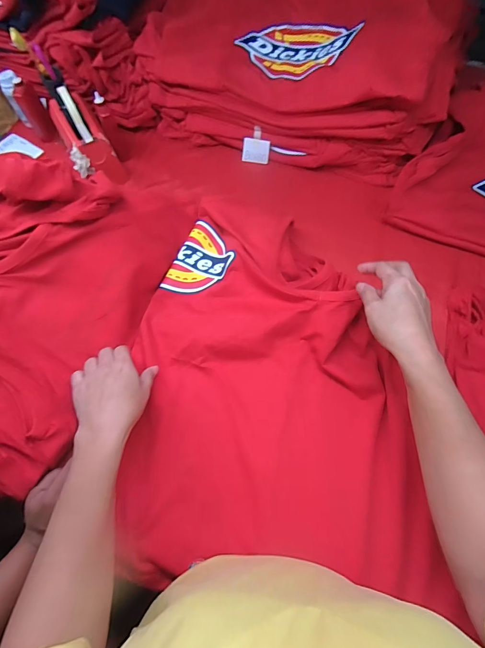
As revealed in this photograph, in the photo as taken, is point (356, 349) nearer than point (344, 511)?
No

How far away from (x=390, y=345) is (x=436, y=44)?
1.504 feet

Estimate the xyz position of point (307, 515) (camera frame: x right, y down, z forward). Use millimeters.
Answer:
(80, 234, 393)

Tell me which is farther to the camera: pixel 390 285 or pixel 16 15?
pixel 16 15

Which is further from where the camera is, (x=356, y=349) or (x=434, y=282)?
(x=434, y=282)

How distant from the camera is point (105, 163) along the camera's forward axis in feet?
1.975

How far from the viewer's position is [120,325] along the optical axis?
482 millimetres

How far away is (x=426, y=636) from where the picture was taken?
20.6 cm

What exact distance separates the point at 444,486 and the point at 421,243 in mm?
410

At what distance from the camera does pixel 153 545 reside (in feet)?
1.235

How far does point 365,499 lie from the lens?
0.391 metres

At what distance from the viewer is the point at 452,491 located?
300 mm

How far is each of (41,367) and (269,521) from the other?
0.351 m

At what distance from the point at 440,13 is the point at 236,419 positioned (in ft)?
2.199

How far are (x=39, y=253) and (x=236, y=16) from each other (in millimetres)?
595

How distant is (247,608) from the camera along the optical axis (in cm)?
22.7

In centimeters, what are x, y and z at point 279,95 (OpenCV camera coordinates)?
(6.8, -41.6, 58.6)

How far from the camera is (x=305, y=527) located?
15.24 inches

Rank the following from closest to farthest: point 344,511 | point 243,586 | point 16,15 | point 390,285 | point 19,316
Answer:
point 243,586 → point 390,285 → point 344,511 → point 19,316 → point 16,15

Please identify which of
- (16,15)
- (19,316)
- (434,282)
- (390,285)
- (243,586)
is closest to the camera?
(243,586)

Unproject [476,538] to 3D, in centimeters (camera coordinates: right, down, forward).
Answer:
(20.5, 18.8, 28.1)

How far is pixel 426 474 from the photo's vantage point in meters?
0.327

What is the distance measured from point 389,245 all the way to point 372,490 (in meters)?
0.386
